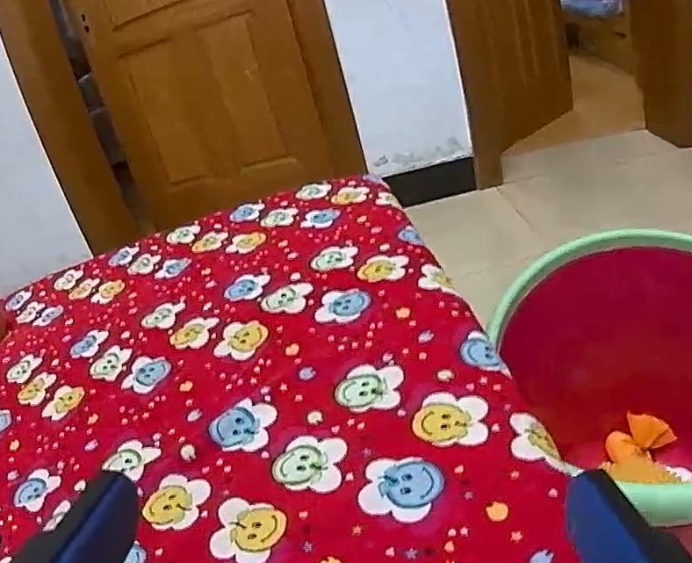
Question: What is the depth value of the spot at pixel (148, 149) (cm)? Roughly is fine.
Answer: 192 centimetres

Question: From where the camera is, is the spot at pixel (446, 51) the more distant one compared to the spot at pixel (378, 319)?
Answer: yes

Question: Compare the depth of the spot at pixel (175, 249) and the spot at pixel (414, 422); which is closer to the camera?
Answer: the spot at pixel (414, 422)

Question: Report the depth value at the spot at pixel (308, 494). In cm, please. Roughly is fine.
Answer: 24 centimetres

Question: What's the distance from my viewpoint to the spot at pixel (34, 293) (cm)? Roughly is fine.
Answer: 55 centimetres

